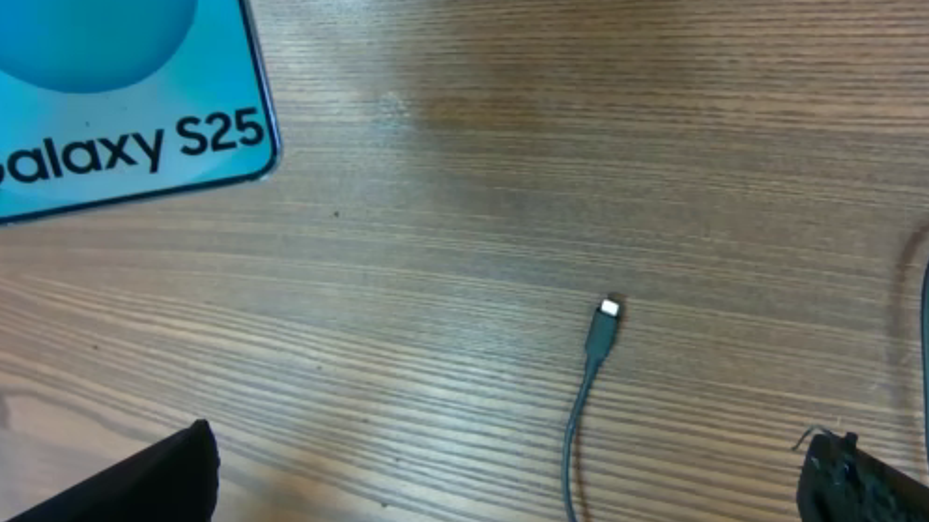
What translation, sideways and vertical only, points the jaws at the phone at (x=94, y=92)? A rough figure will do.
Left 93 mm; up 45 mm

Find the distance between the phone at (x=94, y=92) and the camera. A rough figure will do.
About 134 mm

